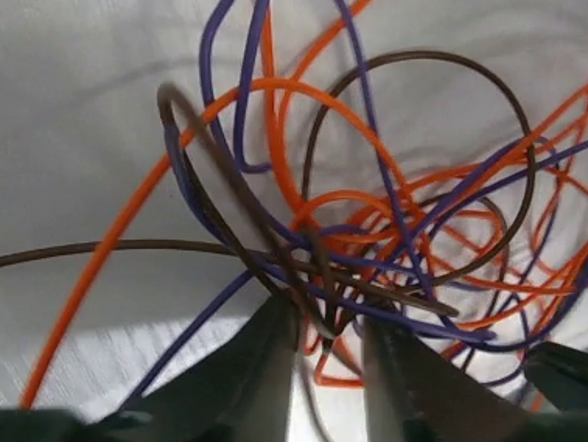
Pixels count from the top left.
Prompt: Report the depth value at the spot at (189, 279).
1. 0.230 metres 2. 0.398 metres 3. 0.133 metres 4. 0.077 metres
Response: 3

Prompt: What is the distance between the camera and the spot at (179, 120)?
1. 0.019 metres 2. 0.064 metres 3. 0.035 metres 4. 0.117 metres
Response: 4

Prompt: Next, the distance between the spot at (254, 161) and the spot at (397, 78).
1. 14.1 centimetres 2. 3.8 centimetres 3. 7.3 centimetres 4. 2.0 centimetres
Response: 2

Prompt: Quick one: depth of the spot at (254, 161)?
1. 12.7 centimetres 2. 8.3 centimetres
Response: 1

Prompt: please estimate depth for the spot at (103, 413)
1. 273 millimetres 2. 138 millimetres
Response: 2

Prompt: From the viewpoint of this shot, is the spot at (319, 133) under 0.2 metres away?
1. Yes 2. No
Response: 1

